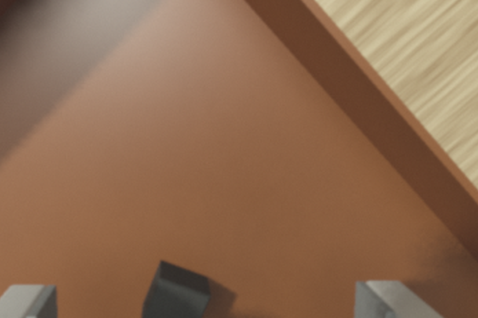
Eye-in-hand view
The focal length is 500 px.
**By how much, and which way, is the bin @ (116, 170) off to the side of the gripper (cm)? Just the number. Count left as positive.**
3.2

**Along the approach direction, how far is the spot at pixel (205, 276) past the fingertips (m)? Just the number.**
0.065

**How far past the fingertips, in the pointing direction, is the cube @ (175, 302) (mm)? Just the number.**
44

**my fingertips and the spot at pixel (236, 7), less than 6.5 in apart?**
yes

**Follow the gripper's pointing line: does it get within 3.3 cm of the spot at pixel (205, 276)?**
yes

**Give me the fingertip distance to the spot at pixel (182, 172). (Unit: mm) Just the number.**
70

